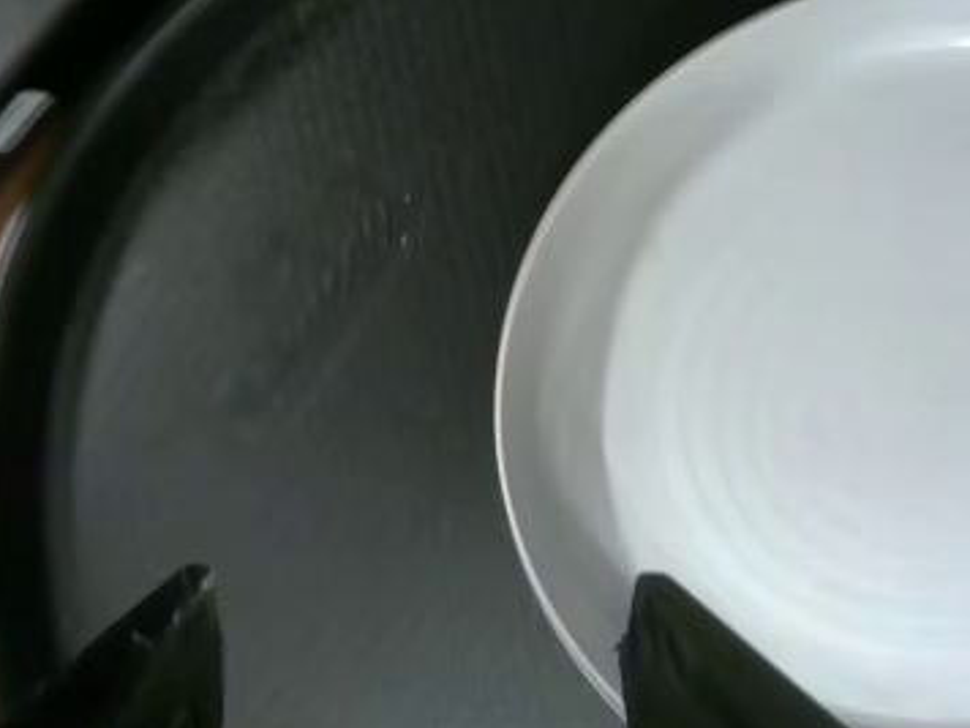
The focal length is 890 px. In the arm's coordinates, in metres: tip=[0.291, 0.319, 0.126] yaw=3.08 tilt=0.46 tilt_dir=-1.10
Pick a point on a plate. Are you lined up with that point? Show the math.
Plate: pixel (900, 347)
Going straight down, the gripper lands at: (543, 414)
Offset right in the picture ≈ 0.080 m
Offset up in the picture ≈ 0.019 m
Picture right, in the arm's axes = (cos(yaw), sin(yaw)) = (cos(3.08), sin(3.08)) = (-0.998, 0.062)
Picture up, in the arm's axes = (-sin(yaw), cos(yaw)) = (-0.062, -0.998)
Move = offset right × picture right + offset up × picture up = 0.080 × (-0.998, 0.062) + 0.019 × (-0.062, -0.998) = (-0.081, -0.014) m
Target = tip + move = (0.291, 0.319) + (-0.081, -0.014) = (0.210, 0.305) m
Length of the move = √((-0.081)² + (-0.014)²) = 0.082 m
Lined up (within 0.02 m)? 0.082 ≥ 0.02, so no
